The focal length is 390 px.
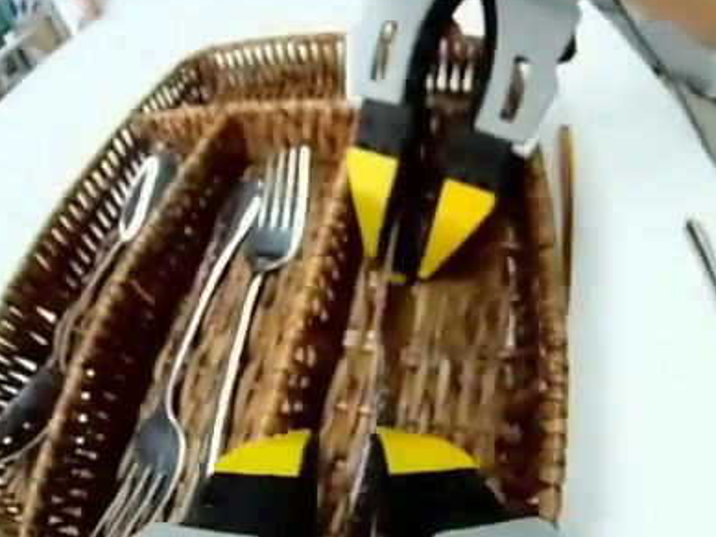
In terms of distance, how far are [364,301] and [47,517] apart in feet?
0.563

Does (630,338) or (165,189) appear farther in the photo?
(165,189)

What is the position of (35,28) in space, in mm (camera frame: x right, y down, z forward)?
(-2279, -1763, 1680)

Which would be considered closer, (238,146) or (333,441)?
(333,441)

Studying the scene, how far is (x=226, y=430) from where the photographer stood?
0.145 m

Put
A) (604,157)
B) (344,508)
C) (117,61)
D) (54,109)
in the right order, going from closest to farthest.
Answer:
(344,508) → (604,157) → (54,109) → (117,61)

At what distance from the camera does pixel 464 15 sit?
0.370 metres

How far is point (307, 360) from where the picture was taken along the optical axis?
13.2 centimetres

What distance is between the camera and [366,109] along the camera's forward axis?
14.2 cm

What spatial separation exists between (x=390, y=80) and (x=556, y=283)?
0.094 meters

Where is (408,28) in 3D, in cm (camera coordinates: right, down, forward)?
(2.0, -8.8, 12.4)

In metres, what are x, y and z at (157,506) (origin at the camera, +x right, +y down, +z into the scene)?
(-0.081, 0.100, 0.125)

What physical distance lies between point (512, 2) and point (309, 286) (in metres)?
0.125

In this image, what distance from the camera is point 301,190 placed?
204mm

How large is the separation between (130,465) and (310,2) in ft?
1.781

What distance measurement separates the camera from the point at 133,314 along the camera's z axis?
152mm

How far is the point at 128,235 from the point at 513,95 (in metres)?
0.208

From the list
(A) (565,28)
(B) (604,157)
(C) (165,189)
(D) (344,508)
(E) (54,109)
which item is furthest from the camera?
(E) (54,109)

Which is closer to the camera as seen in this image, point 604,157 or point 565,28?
point 565,28

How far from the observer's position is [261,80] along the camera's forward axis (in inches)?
11.11

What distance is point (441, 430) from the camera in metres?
0.141

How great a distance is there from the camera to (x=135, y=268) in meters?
0.152
